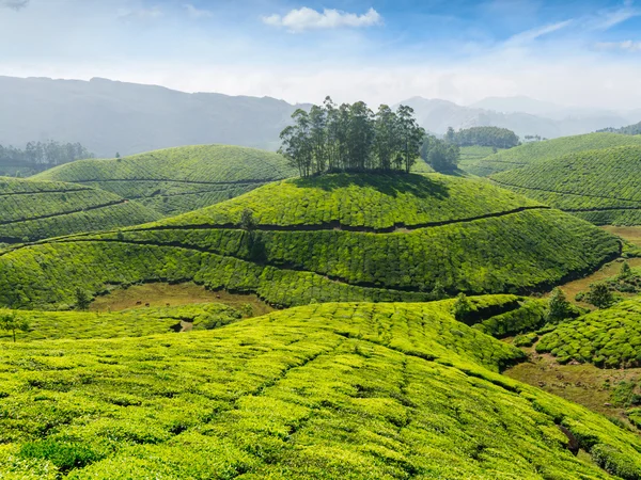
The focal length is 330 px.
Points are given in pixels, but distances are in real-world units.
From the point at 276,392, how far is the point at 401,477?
515 inches

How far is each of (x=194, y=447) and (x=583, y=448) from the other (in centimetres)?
4356

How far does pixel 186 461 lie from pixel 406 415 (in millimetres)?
19956

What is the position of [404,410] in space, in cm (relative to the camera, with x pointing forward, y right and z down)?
(3112, 781, 1586)

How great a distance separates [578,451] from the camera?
1481 inches

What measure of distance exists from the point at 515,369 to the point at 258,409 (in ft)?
200

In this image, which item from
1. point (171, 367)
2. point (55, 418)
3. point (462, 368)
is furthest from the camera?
point (462, 368)

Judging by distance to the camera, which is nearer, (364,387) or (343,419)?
(343,419)

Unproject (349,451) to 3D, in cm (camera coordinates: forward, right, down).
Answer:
(2111, 185, 1339)

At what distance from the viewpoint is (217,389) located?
27812 millimetres

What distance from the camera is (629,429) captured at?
48312 mm

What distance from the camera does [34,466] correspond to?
1450cm

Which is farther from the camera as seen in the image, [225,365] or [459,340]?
[459,340]

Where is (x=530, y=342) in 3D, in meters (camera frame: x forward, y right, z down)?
(74.81, 46.97, 23.07)

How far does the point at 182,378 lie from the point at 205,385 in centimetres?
247

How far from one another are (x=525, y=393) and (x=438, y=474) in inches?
1413

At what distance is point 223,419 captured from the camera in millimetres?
23141

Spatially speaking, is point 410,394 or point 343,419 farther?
point 410,394

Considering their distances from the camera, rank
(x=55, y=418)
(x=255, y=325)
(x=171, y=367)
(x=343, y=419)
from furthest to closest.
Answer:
(x=255, y=325) > (x=171, y=367) > (x=343, y=419) > (x=55, y=418)

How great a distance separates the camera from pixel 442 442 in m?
26.8

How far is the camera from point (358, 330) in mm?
64375

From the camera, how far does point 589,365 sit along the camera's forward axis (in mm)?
63375

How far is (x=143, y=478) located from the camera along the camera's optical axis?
14.7m
